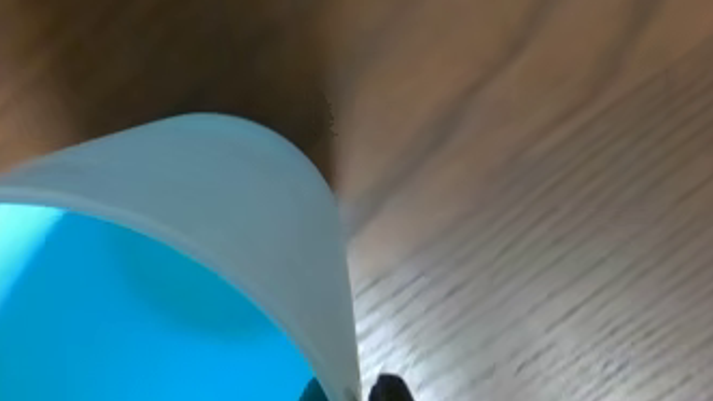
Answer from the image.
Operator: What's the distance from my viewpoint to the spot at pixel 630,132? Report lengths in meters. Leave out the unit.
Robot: 0.167
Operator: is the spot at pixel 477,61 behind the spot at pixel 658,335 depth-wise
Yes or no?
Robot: no
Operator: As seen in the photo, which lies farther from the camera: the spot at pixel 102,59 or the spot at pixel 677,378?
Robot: spot at pixel 677,378
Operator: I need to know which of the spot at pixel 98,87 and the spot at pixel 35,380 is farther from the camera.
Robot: spot at pixel 98,87
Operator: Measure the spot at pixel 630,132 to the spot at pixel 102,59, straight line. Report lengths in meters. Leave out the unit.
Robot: 0.125
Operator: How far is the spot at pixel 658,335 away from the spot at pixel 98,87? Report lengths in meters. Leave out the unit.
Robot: 0.154
